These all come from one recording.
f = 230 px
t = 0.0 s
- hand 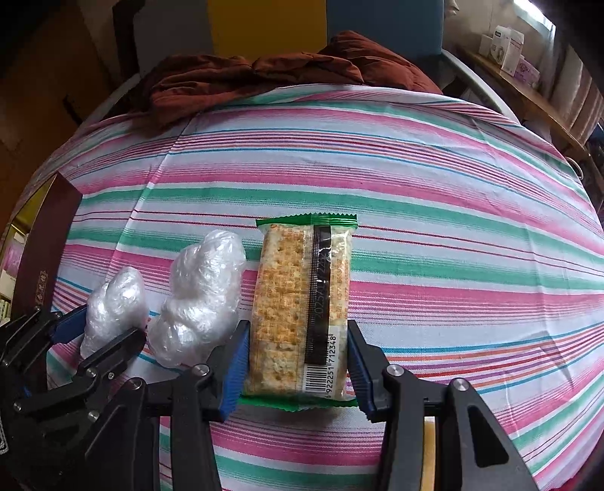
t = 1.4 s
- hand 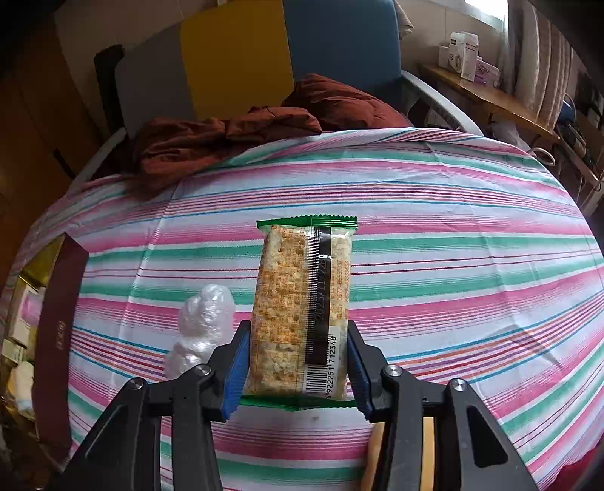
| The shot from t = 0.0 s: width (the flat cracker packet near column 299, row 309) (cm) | 4.7 |
